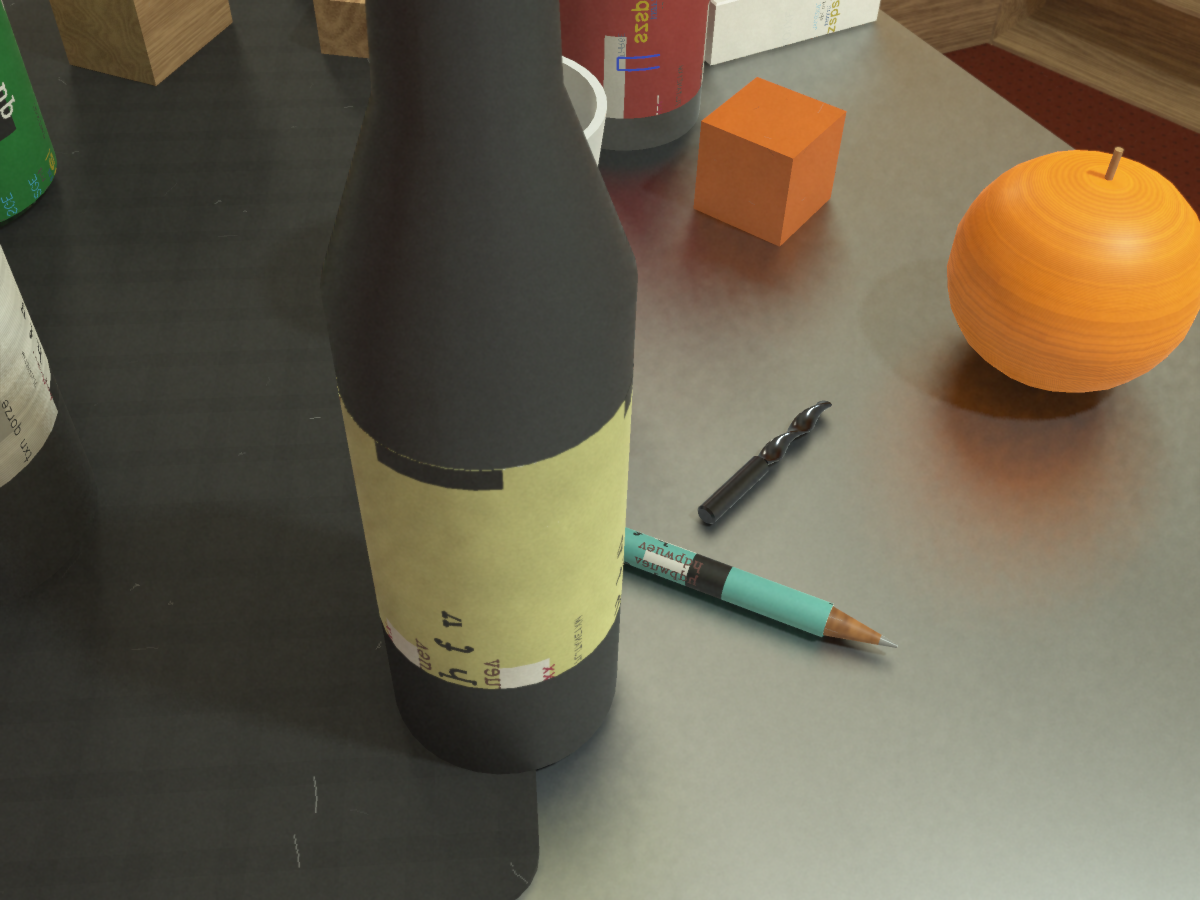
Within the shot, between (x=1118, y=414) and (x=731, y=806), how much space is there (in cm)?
19.8

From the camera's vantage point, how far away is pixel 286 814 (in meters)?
0.311

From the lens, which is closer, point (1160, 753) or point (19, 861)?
point (19, 861)

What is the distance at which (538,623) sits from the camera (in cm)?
27.5

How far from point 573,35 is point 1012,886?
0.338m

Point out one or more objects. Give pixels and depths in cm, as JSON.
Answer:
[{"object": "pen", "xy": [745, 589], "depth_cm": 35.3}]

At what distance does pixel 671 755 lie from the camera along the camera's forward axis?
32.7 cm

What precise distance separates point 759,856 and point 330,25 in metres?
0.401

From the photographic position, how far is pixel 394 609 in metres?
0.284

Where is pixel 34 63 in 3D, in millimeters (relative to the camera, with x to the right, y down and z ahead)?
(-245, -168, 547)

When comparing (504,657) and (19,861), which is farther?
(19,861)

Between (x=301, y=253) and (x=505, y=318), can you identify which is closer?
(x=505, y=318)

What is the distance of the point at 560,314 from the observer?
0.717ft

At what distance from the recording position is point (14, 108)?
448 millimetres

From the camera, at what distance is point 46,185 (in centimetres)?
47.5

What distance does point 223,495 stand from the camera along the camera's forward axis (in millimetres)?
382

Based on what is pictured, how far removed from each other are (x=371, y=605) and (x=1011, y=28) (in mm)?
1953

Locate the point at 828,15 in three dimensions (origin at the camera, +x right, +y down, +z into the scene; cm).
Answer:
(10.4, -19.8, 57.4)
